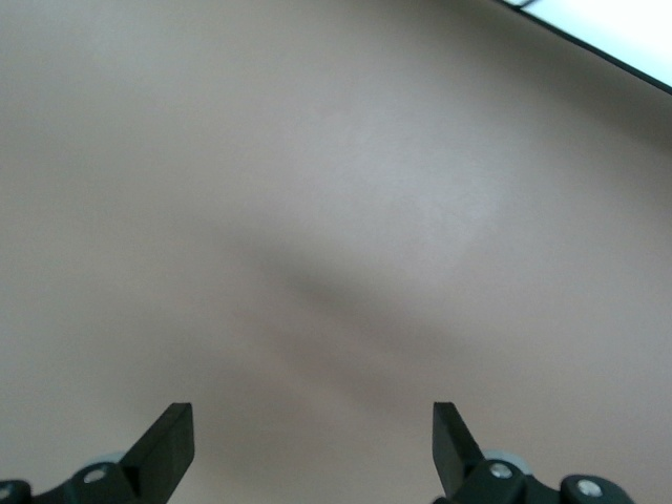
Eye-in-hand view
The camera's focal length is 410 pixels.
what is distance of point <593, 454> to the camera ~51.0 centimetres
What distance separates point <486, 307> from the camera? ~50.9 centimetres
Does the gap between the lens and point <452, 270> exceed 20 centimetres? Yes or no? Yes
How far off is point <185, 78> from whoever took this picture? ~52.6 centimetres
What's the z-distance of point <285, 423> from the camera? ~55.2 centimetres
I want to know how far point <285, 423> is from point <113, 324>. ~27.6 centimetres
So how far away from us is point <592, 411> in this picture? ~50.6 centimetres
Estimate depth: point <113, 324>. ~56.7 centimetres
